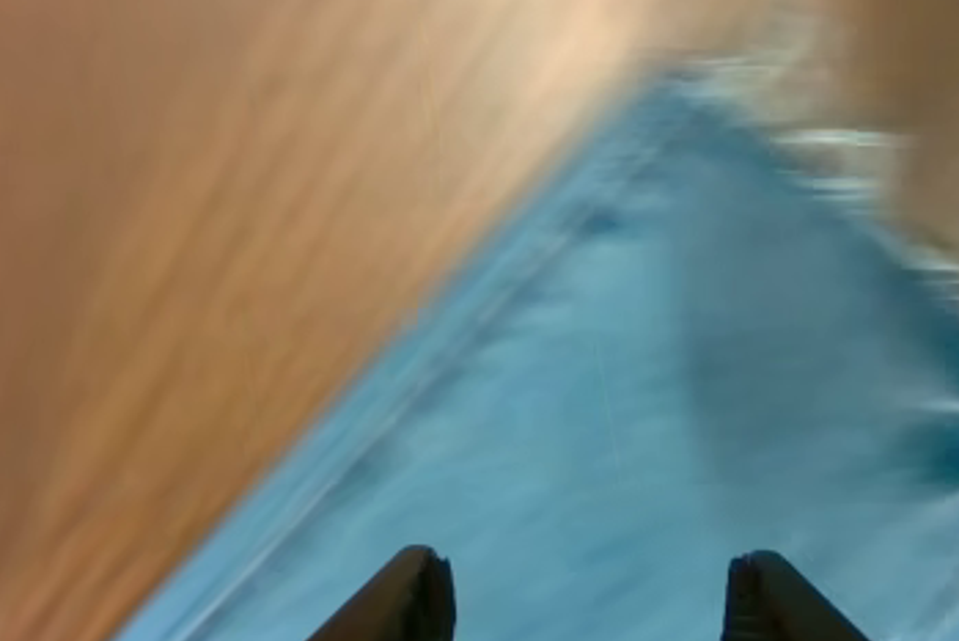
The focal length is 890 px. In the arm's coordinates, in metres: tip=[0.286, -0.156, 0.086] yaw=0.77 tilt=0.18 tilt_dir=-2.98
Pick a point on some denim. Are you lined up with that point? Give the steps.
Denim: pixel (688, 386)
Spot straight below the gripper: (658, 293)
Error right in the image ≈ 0.007 m
Error up in the image ≈ -0.020 m
Image right, in the arm's axes = (cos(yaw), sin(yaw)) = (cos(0.77), sin(0.77)) = (0.718, 0.696)
Image up, in the arm's axes = (-sin(yaw), cos(yaw)) = (-0.696, 0.718)
Move = error right × image right + error up × image up = 0.007 × (0.718, 0.696) + (-0.020) × (-0.696, 0.718) = (0.019, -0.009) m
Target = tip + move = (0.286, -0.156) + (0.019, -0.009) = (0.305, -0.165) m
Length of the move = √(0.019² + (-0.009)²) = 0.021 m
Lined up (within 0.02 m)? 0.021 ≥ 0.02, so no
